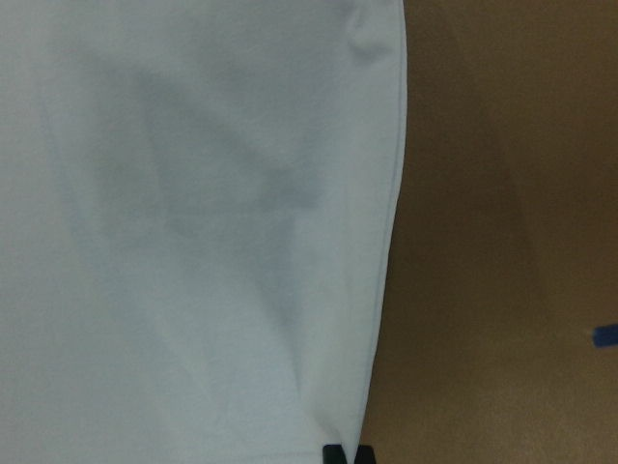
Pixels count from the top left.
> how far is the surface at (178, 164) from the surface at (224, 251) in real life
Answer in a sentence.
The surface at (224, 251) and the surface at (178, 164) sit about 50 mm from each other.
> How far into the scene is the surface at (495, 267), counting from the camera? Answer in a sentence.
The distance between the lens and the surface at (495, 267) is 212 mm.
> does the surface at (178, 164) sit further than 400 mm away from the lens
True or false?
false
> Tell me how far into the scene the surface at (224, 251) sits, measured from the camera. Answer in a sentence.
In camera coordinates, the surface at (224, 251) has a depth of 227 mm.
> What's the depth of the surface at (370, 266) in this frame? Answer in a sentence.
From where the picture was taken, the surface at (370, 266) is about 207 mm away.
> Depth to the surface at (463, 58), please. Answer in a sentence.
The distance from the camera to the surface at (463, 58) is 212 mm.
